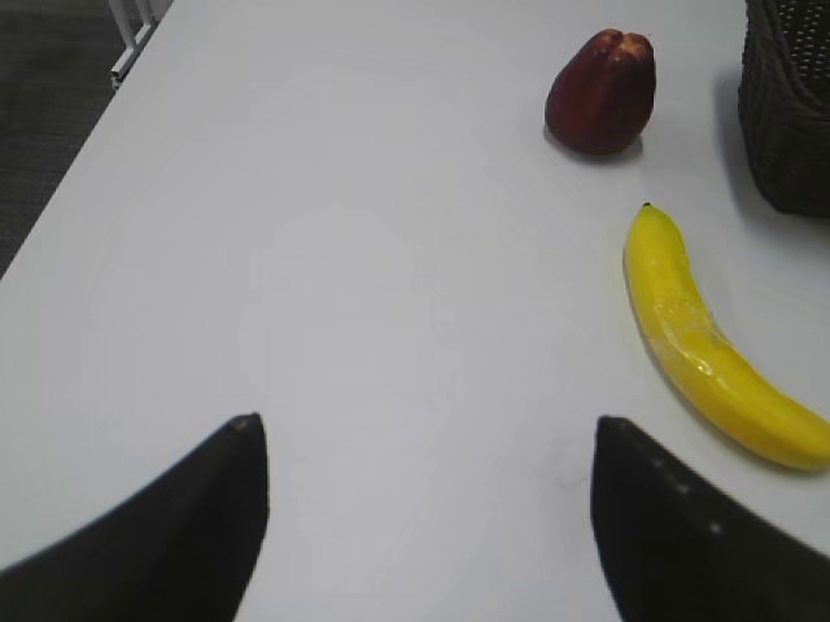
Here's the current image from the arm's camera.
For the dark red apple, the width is seven centimetres.
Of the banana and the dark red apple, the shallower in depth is the banana.
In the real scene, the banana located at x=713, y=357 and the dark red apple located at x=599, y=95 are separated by twenty centimetres, point to point.
